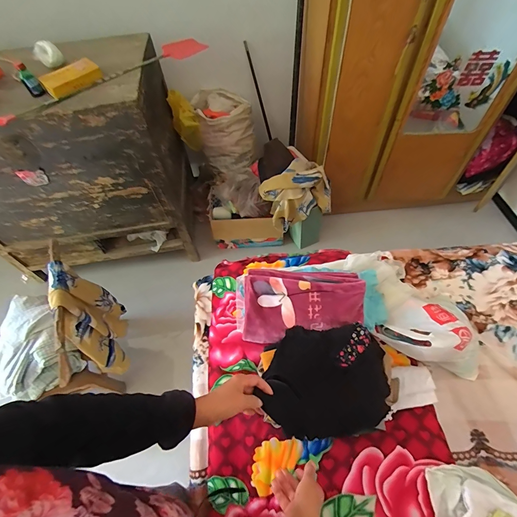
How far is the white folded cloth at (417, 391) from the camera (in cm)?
83.2
